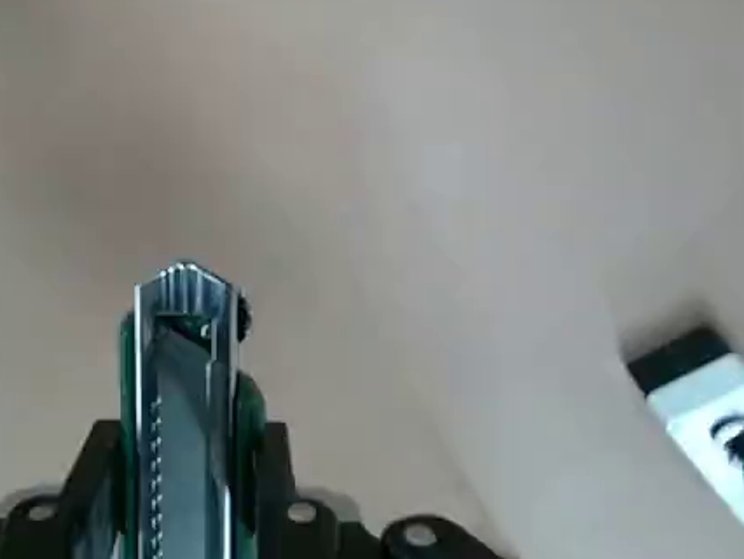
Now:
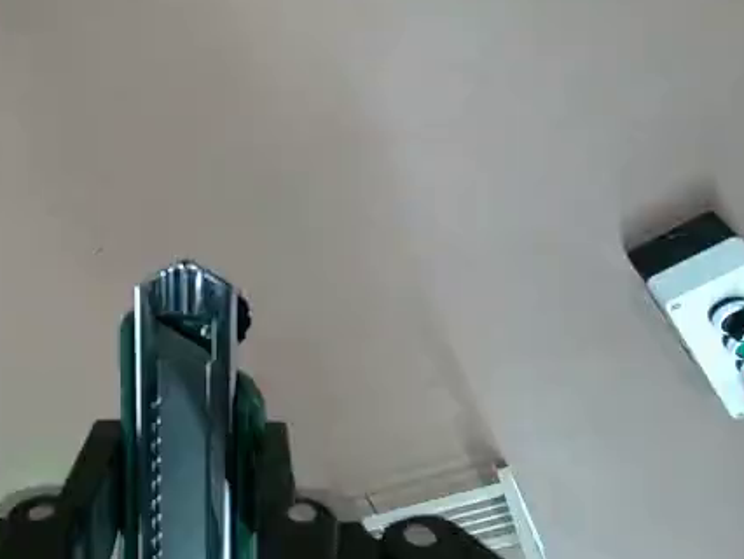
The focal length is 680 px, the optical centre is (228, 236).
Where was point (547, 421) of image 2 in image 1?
[556, 522]
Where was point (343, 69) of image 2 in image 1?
[330, 207]
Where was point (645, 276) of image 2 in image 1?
[645, 391]
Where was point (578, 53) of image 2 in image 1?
[564, 185]
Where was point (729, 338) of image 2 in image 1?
[733, 456]
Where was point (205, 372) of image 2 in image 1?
moved
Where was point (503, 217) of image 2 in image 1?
[499, 336]
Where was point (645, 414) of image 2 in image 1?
[655, 513]
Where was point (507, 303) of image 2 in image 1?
[507, 414]
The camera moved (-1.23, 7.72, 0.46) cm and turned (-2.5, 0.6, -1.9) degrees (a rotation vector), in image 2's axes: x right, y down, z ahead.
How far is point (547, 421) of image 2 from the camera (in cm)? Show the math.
Match in image 1: (556, 522)
Lens distortion: small
Without the rotation = (556, 522) rotated by (2.5, -0.6, 1.9) degrees = (533, 497)
Parallax in y = 497 - 421 = 76 px
Pixels from centre = 497 - 236 = 261 px
Depth = (focal length × move down - pixels from centre × move ahead) / parallax = (680 × 7.72 - 261 × 0.46) / 76 = (5249.6 - 120.06) / 76 = 5129.54 / 76 = 67.5 cm
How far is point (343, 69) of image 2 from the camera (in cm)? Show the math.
Match in image 1: (330, 207)
Lens distortion: small
Without the rotation = (330, 207) rotated by (2.5, -0.6, 1.9) degrees = (324, 181)
Parallax in y = 181 - 69 = 112 px
Pixels from centre = 181 - 236 = -55 px
Depth = (focal length × move down - pixels from centre × move ahead) / parallax = (680 × 7.72 - (-55) × 0.46) / 112 = (5249.6 - (-25.3)) / 112 = 5274.9 / 112 = 47.1 cm
